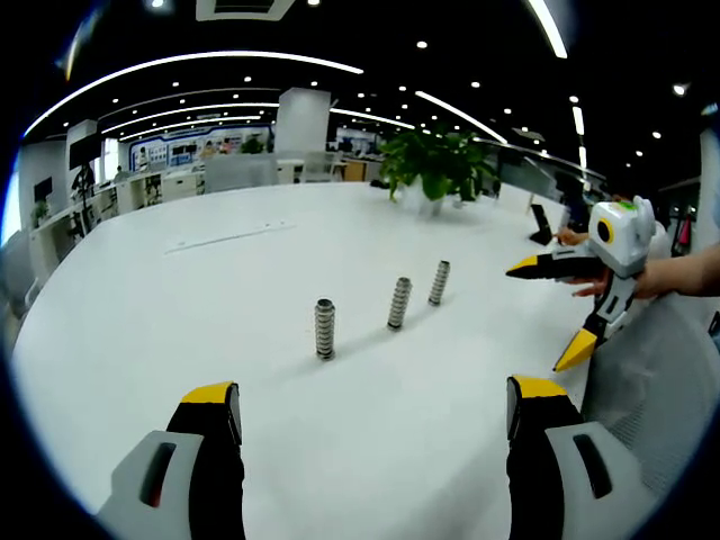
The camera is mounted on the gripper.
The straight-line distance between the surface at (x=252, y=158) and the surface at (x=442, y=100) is 504 cm.
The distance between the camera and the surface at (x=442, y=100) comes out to 421 cm.
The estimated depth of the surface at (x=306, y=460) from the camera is 12 cm.
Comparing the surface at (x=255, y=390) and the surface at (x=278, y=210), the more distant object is the surface at (x=278, y=210).
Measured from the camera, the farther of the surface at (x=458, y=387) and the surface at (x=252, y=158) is the surface at (x=252, y=158).
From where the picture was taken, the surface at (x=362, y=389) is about 18 cm away.
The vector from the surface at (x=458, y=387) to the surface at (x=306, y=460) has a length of 14 cm.
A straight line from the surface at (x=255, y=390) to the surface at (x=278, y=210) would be 54 cm long.
